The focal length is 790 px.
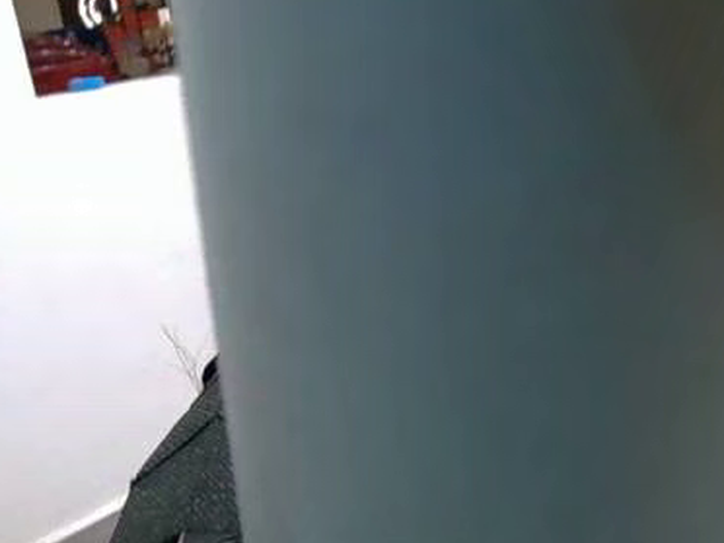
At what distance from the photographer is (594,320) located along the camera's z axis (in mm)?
46

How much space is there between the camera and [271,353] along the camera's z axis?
5.6cm

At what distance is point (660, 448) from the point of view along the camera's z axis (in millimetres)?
50

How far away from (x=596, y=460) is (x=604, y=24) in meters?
0.028

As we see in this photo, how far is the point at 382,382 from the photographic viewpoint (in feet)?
0.170

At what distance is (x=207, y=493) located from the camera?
73mm

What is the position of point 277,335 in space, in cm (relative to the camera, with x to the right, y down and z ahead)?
(-0.6, 0.4, 5.5)

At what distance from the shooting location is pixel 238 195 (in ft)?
0.173

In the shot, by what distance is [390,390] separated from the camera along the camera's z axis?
0.052m

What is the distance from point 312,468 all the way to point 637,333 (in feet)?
0.084

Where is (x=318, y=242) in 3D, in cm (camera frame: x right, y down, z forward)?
(-0.3, -0.2, 4.9)

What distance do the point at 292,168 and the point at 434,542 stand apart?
0.029 meters

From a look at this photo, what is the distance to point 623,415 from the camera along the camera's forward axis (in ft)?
0.162

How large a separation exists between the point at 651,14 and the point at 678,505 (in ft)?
0.108

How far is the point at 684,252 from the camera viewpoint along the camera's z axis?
0.044 metres

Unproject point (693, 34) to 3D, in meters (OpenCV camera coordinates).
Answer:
(0.017, -0.012, 0.038)
